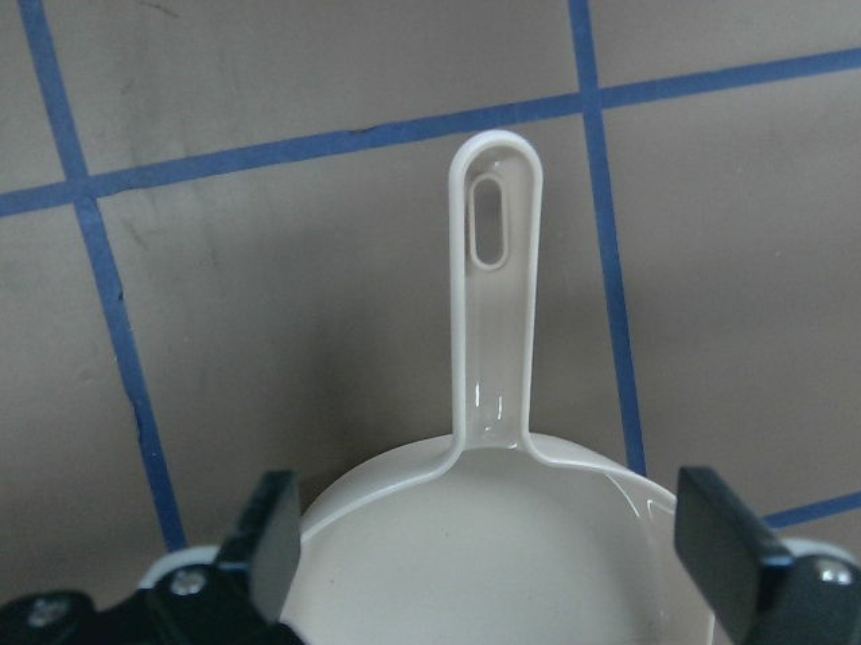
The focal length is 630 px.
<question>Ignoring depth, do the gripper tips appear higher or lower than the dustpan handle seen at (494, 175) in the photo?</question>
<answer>lower</answer>
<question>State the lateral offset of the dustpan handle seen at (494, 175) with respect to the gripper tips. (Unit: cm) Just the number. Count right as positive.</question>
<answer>1.0</answer>
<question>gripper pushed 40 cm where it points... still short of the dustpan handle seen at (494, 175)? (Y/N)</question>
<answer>N</answer>
